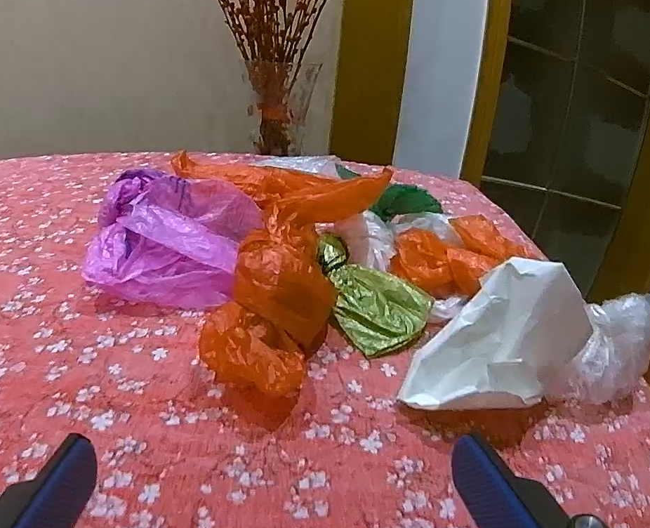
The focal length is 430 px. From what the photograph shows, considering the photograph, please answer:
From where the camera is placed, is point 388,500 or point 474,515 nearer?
point 474,515

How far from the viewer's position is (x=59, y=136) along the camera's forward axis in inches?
37.17

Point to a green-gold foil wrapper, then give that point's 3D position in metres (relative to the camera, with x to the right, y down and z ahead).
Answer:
(375, 302), at (0.034, 0.025, 0.282)

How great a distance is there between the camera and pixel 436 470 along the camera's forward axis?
18.4 centimetres

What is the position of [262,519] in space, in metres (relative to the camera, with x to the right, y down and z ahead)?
(-0.024, 0.102, 0.151)

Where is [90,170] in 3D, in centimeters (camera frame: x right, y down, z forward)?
(-30.3, -13.2, 50.1)

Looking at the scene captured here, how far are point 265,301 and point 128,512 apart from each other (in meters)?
0.13

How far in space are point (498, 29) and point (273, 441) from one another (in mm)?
1102

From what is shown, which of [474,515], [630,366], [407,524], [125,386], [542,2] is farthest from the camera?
[542,2]

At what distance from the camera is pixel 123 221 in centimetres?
27.6

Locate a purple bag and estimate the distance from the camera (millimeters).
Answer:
(168, 246), 270 millimeters

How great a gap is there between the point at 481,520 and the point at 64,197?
0.49 meters

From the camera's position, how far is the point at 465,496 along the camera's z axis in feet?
0.32

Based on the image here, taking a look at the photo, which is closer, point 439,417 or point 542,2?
point 439,417

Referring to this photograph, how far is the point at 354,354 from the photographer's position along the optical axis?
0.821 ft

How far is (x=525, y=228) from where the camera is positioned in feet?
5.12

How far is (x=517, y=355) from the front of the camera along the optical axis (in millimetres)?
209

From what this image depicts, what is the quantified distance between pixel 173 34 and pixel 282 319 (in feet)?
3.05

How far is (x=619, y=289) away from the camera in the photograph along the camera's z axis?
5.030 ft

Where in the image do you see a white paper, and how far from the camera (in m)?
(495, 338), 0.214 m
